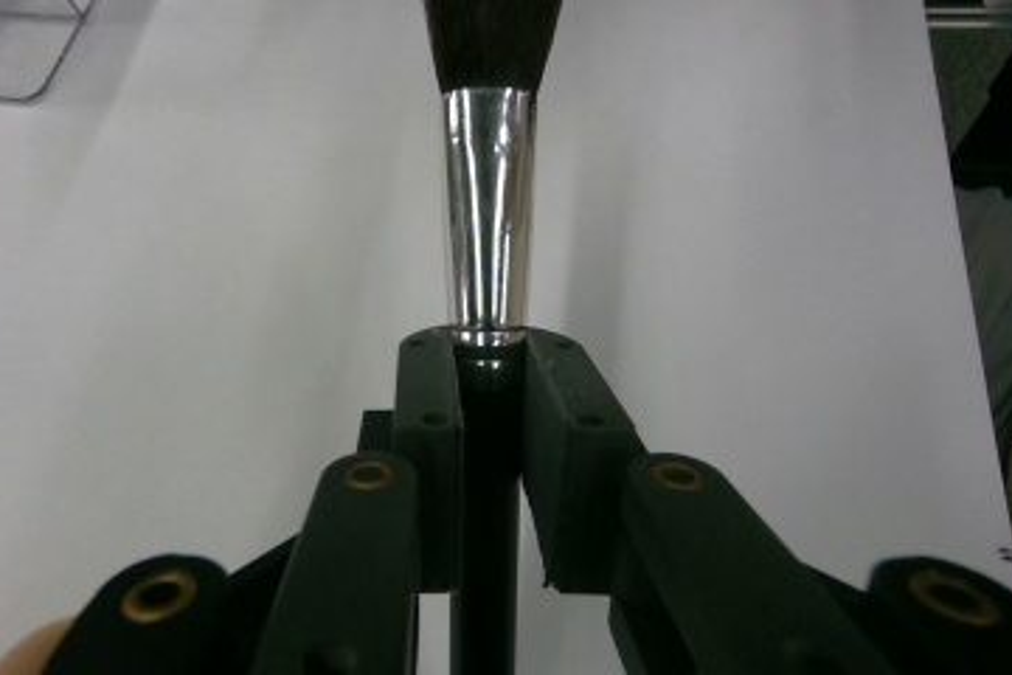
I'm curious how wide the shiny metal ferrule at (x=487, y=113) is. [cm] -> My estimate is 1.1 cm.
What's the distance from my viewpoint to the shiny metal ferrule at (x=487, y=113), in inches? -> 3.2 in or so.
